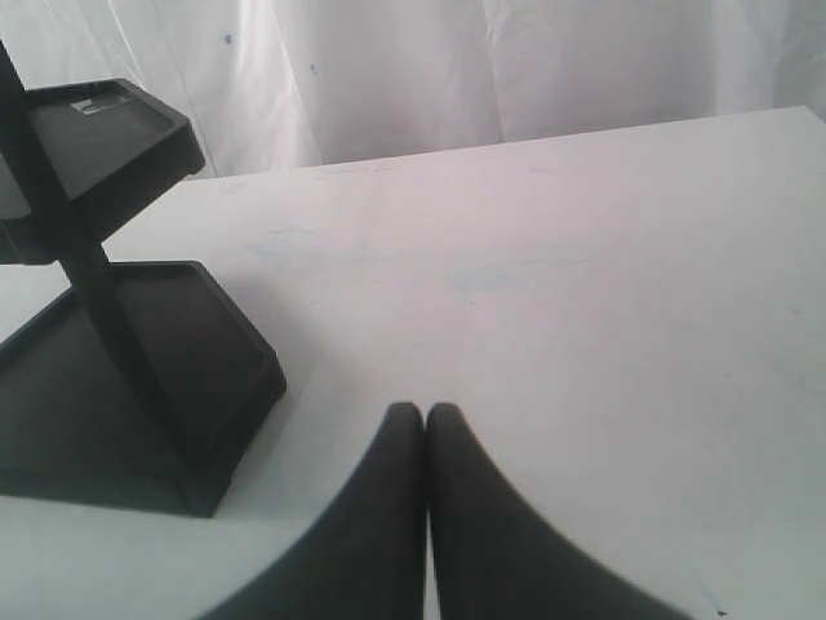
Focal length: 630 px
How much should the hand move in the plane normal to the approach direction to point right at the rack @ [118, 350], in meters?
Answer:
left 0.12 m; down 0.04 m
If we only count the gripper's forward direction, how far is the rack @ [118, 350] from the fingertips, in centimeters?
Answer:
13 cm
